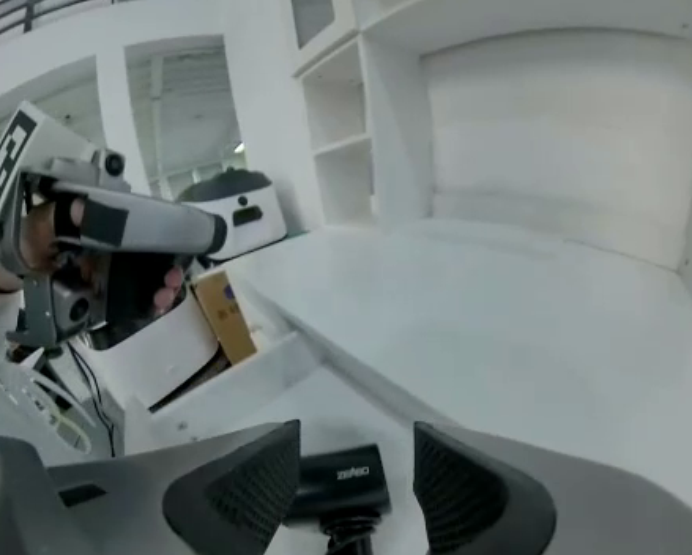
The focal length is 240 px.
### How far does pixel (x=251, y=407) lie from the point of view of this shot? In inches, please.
~12.4 inches

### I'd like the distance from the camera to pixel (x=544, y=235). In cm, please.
~46.6 centimetres

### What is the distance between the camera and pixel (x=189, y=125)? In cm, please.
~347.3 centimetres

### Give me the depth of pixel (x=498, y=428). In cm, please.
~12.9 centimetres

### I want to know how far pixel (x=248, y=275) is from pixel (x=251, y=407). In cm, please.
~29.5 centimetres

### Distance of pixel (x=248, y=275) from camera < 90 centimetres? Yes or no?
Yes

